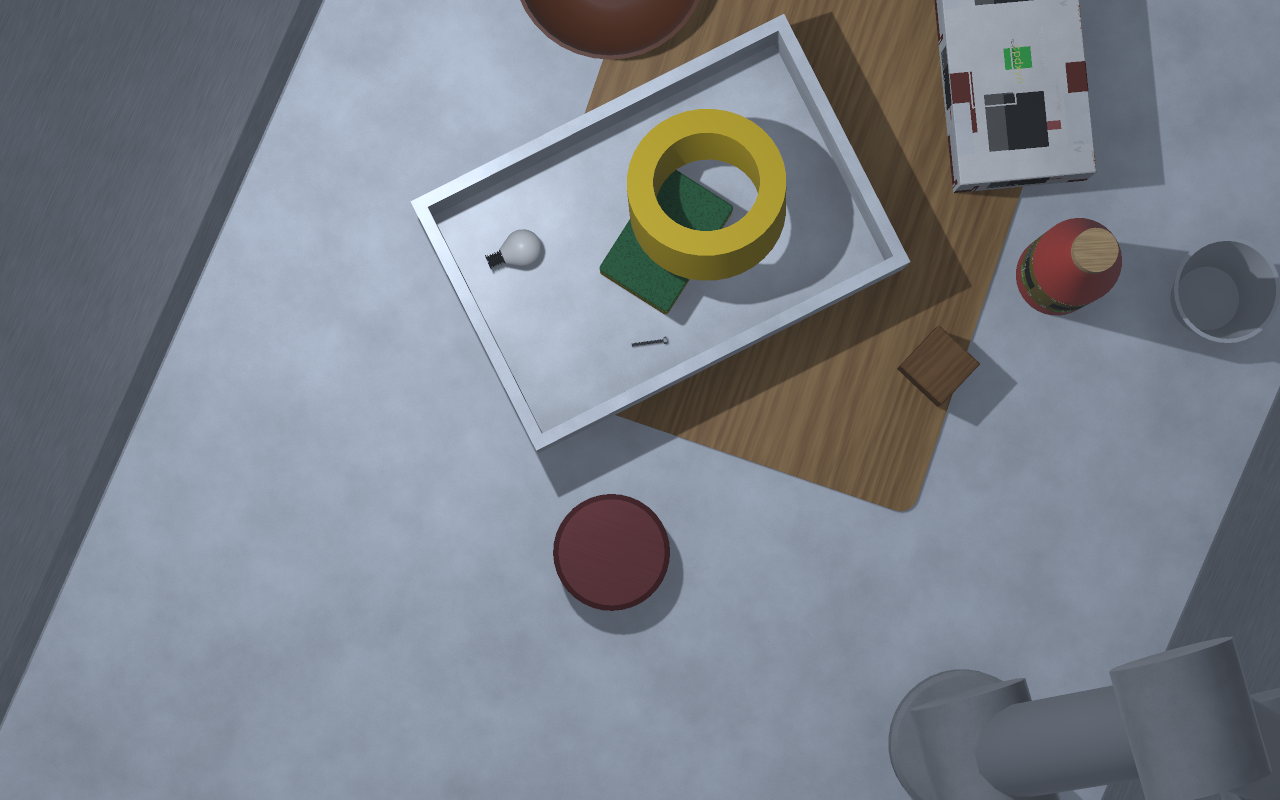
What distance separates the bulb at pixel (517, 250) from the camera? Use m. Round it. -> 2.7 meters.
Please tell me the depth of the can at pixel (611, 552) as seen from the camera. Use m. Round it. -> 2.7 meters.
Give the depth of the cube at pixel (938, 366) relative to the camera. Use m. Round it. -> 2.6 meters.
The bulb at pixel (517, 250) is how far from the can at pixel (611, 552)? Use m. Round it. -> 0.2 meters.
